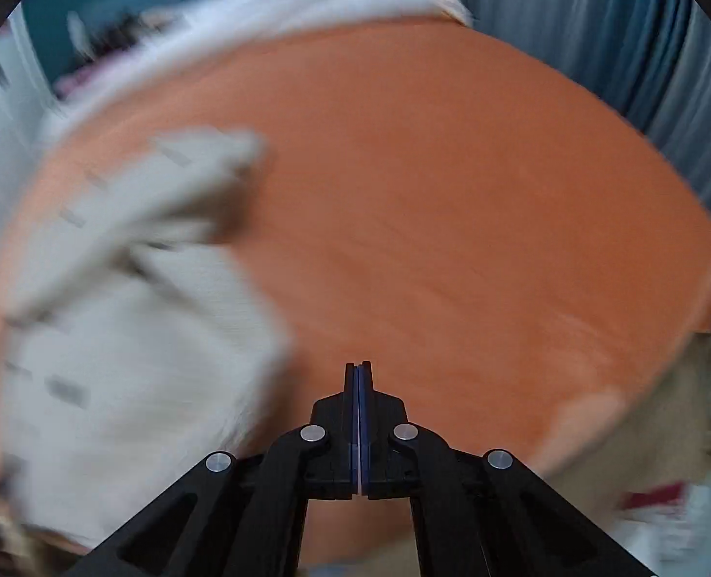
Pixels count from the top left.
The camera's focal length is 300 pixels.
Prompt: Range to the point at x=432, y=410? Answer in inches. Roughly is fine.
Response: about 7 in

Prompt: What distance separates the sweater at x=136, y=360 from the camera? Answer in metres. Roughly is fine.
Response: about 0.18 m

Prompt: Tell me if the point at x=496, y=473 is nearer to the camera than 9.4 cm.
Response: yes

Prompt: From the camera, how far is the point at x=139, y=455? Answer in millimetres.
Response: about 149 mm

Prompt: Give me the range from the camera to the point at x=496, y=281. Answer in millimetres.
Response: about 220 mm

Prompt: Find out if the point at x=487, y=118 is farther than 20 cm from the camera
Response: yes

